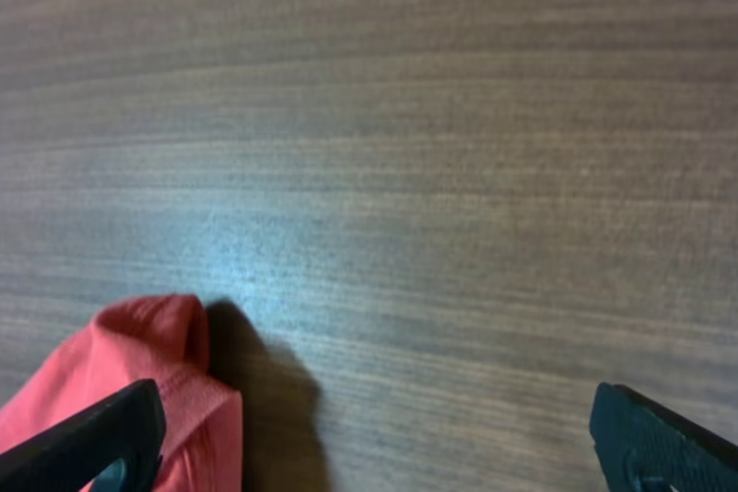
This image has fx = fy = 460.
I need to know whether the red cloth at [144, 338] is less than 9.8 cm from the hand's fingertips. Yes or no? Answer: no
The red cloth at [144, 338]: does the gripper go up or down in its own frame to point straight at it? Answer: down
